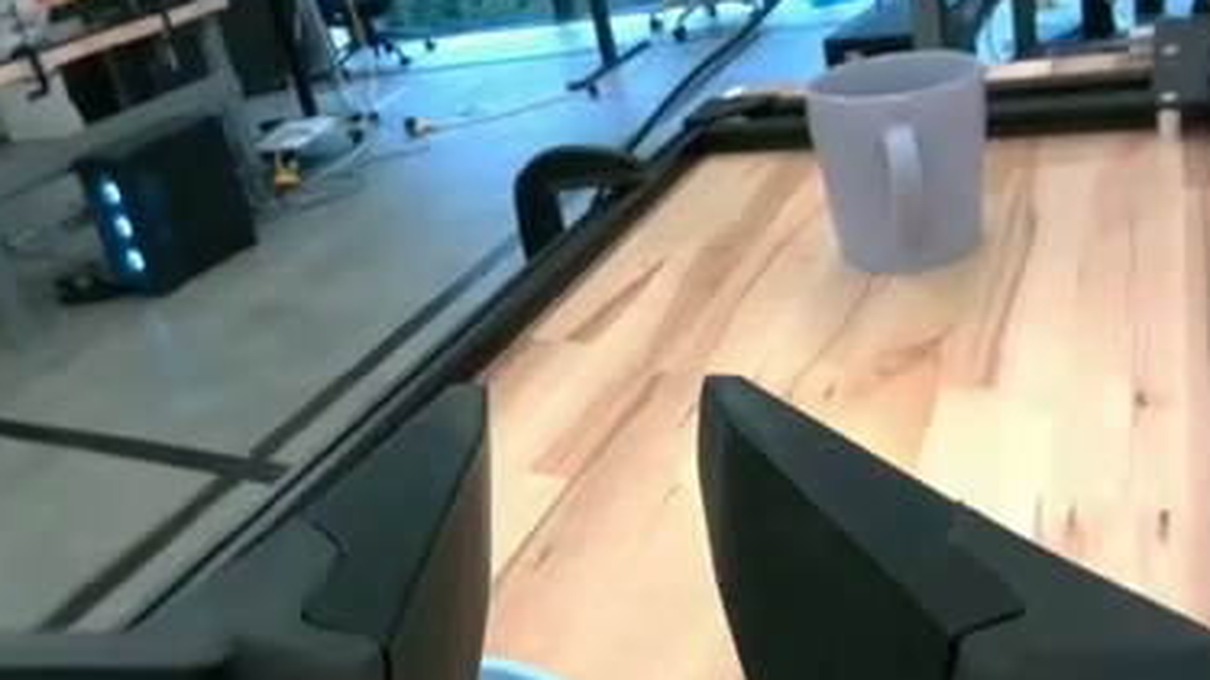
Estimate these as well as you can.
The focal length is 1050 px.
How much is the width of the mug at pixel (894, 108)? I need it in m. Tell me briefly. 0.082 metres wide.
